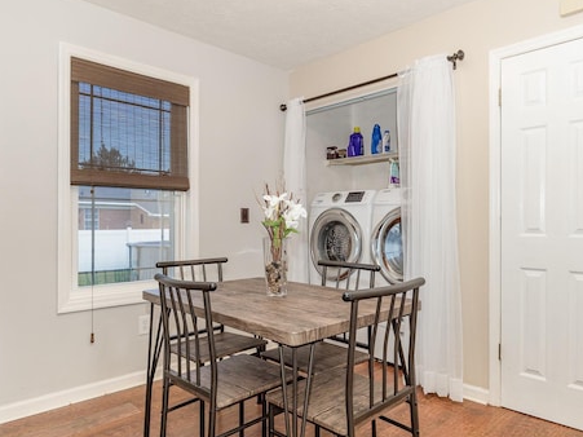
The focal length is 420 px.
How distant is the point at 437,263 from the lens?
266 centimetres

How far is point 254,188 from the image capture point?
3741 millimetres

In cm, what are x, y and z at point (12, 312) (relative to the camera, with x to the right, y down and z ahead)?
(-159, 54, 261)

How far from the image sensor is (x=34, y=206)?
269cm

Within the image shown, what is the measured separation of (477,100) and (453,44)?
43 centimetres

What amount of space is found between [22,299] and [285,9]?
2.40 metres

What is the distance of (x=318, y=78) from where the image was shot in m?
3.74

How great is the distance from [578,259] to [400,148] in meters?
1.34

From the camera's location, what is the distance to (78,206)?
291 cm

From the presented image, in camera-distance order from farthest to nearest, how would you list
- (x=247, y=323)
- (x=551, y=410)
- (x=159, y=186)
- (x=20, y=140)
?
(x=159, y=186) → (x=20, y=140) → (x=551, y=410) → (x=247, y=323)

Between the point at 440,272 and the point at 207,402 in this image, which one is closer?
the point at 207,402

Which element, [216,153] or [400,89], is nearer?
[400,89]

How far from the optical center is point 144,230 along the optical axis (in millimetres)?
3242

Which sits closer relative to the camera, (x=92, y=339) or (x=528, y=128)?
(x=528, y=128)

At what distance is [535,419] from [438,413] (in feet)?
1.78

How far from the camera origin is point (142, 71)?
3136mm

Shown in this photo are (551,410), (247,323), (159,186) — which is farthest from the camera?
(159,186)

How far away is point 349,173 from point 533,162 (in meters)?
2.15

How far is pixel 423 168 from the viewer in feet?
9.06

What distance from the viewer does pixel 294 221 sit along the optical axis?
211 centimetres

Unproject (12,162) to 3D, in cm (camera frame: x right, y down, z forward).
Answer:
(-157, -31, 263)

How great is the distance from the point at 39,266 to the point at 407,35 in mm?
2839

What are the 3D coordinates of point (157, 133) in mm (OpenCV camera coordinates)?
(-953, -605, 3218)
